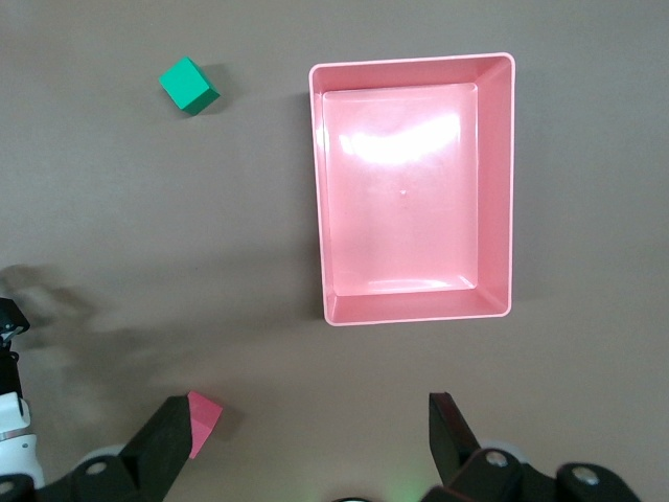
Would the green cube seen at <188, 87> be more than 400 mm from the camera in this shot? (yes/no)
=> Yes
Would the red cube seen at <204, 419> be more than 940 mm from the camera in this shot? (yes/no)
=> No
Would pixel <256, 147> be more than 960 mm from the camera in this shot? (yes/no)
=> No
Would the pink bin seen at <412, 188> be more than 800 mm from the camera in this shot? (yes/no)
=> No
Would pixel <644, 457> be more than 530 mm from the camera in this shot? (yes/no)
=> Yes
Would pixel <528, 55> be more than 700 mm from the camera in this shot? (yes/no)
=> No
